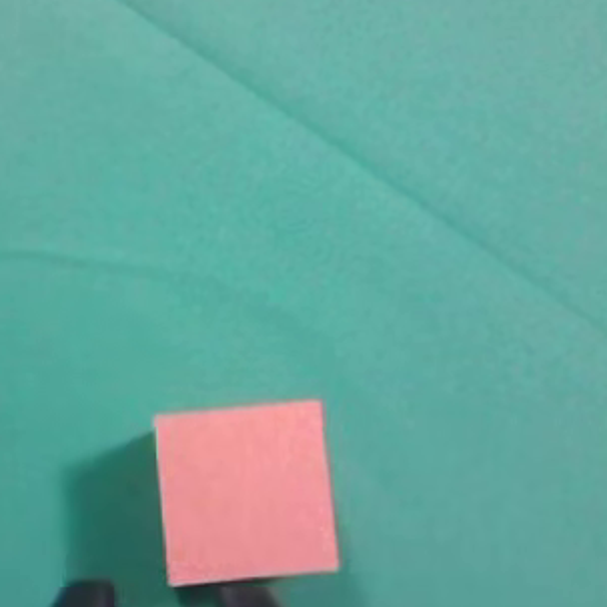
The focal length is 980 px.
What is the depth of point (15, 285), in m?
0.23
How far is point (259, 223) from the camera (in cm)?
22.9
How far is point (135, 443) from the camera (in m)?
0.22
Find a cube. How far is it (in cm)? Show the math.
Position in the image: (245, 475)
Edges: (162, 501), (330, 485)
Span in the image = √((330 − 162)² + (501 − 485)²) = 169 px
Actual span ≈ 3.0 cm
Distance from the camera = focal length × actual span / span in the image = 980 × 3.0 / 169 = 17.4 cm
